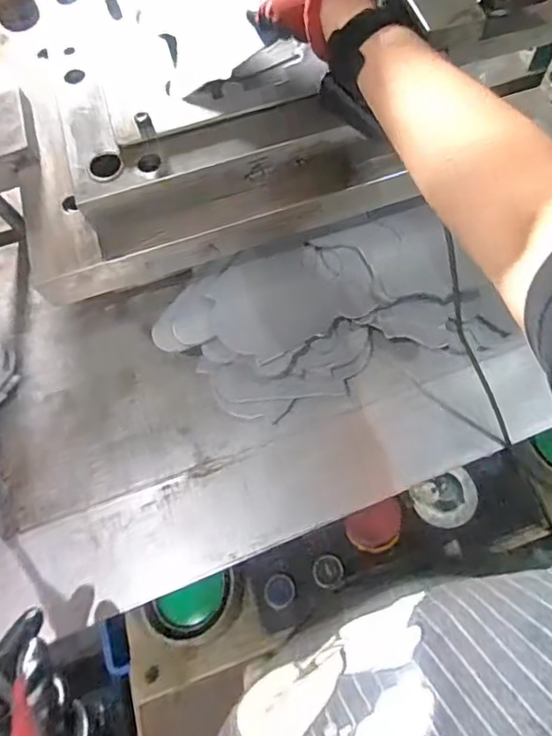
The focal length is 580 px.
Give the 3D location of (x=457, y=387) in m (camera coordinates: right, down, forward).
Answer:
(0.181, 0.013, 0.579)

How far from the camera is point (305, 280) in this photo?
57.5 centimetres

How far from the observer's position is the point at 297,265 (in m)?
0.580

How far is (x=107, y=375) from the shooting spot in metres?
0.624

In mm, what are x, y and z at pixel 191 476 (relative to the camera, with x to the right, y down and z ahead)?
(-79, 95, 590)

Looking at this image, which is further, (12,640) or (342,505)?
(342,505)

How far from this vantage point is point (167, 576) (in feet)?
1.884

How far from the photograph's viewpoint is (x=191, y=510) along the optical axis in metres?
0.585

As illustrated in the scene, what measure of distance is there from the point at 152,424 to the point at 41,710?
0.767 feet

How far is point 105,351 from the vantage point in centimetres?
63.1

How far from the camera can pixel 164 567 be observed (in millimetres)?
576

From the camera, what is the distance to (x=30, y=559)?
58.0 cm

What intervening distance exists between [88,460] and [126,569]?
105 millimetres

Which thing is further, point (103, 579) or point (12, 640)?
point (103, 579)

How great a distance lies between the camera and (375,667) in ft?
0.995

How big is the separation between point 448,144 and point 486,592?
23.7cm

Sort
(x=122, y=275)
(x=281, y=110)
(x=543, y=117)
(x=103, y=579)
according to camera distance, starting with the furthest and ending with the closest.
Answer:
(x=543, y=117)
(x=103, y=579)
(x=122, y=275)
(x=281, y=110)

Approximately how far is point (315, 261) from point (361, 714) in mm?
393

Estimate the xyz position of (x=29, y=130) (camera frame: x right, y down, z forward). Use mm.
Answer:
(-235, -230, 534)

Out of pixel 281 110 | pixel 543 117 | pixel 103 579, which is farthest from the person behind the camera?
pixel 543 117

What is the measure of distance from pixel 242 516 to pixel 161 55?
0.435 meters

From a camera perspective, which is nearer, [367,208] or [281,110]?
[281,110]

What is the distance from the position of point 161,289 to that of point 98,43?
25.7 cm
